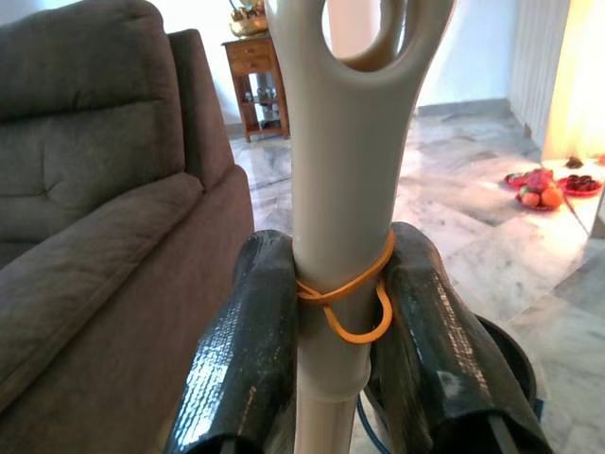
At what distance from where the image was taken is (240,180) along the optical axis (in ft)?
3.627

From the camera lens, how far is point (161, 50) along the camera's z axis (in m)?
0.862

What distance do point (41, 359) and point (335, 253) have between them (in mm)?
596

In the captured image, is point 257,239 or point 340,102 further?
point 257,239

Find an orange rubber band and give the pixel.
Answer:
(354, 297)

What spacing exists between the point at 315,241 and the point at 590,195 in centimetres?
179.3

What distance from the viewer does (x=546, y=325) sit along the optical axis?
39.68 inches

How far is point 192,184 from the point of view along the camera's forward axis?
2.989 ft

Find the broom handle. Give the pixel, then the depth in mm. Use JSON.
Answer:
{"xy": [341, 188], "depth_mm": 66}

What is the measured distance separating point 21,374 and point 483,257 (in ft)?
4.109

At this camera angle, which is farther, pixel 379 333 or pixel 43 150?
pixel 43 150

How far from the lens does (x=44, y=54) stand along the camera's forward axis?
84.0 cm

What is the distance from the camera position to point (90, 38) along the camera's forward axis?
0.816m

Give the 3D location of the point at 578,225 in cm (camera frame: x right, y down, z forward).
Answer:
(97.3, 0.3, 137.0)

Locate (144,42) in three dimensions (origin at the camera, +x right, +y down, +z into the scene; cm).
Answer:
(-35.2, -39.8, 83.7)

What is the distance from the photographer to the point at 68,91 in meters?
0.849

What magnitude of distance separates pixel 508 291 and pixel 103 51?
122.2cm

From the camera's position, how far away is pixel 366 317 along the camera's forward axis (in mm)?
82

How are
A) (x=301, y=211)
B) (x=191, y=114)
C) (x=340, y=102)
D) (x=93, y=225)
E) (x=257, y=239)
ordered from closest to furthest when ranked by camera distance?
(x=340, y=102)
(x=301, y=211)
(x=257, y=239)
(x=93, y=225)
(x=191, y=114)
